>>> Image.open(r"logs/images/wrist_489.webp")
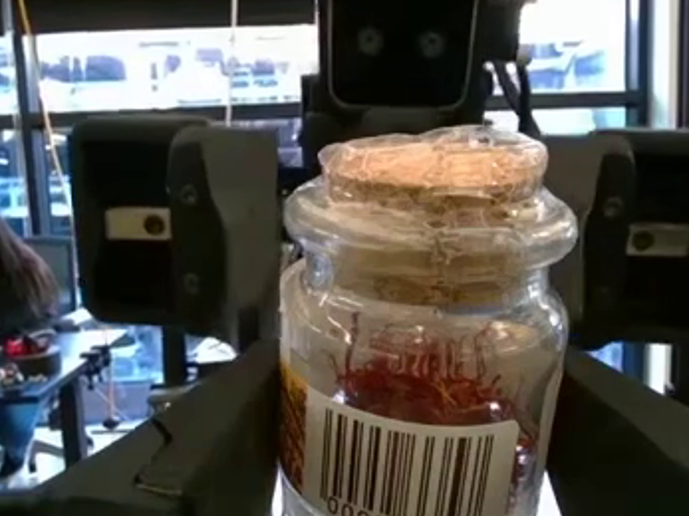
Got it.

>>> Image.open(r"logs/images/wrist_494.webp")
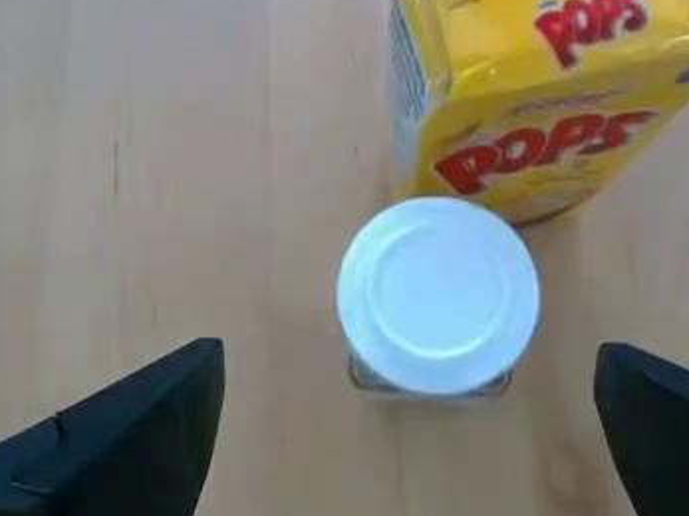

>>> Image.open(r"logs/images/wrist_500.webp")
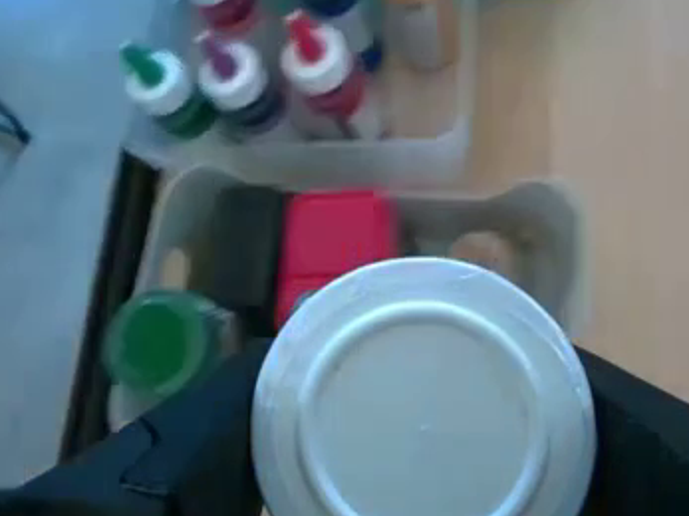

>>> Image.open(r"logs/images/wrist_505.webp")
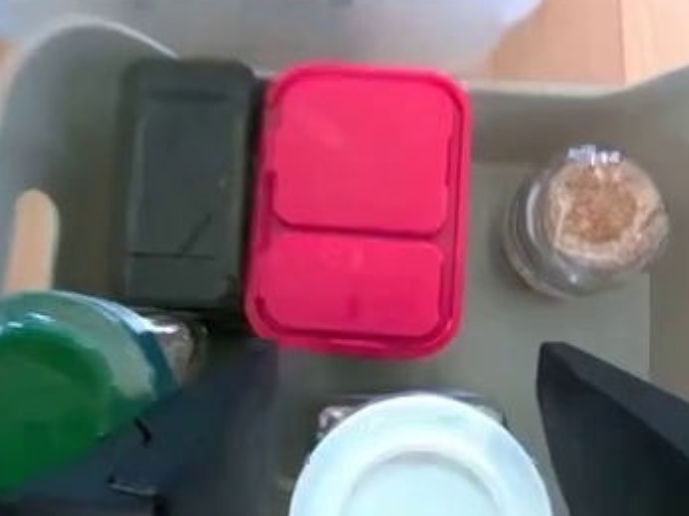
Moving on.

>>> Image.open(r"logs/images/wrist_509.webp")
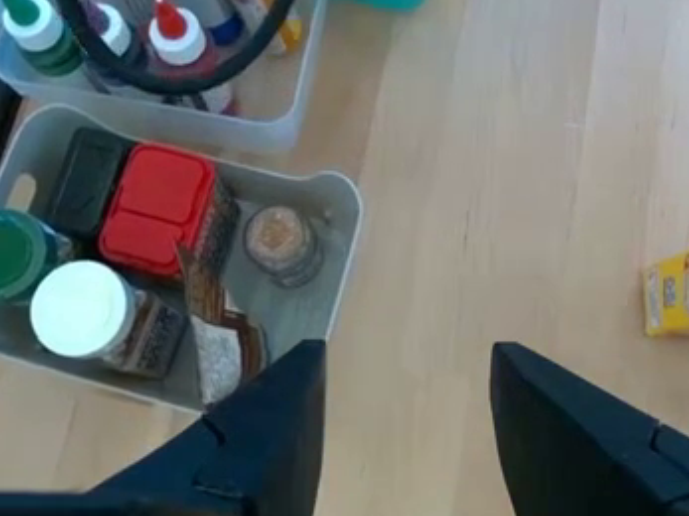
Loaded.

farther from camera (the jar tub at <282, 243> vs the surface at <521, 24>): The surface at <521, 24>.
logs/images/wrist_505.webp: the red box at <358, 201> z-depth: 0.142 m.
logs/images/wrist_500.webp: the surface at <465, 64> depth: 0.323 m.
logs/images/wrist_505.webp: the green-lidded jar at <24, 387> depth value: 0.111 m.
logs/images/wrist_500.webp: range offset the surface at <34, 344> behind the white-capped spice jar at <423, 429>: 1.323 m.
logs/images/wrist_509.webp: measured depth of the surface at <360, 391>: 0.392 m.
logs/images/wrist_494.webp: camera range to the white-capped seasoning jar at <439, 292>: 0.142 m.
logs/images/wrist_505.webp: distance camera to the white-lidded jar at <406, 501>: 0.107 m.
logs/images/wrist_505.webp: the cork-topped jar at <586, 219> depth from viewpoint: 0.165 m.
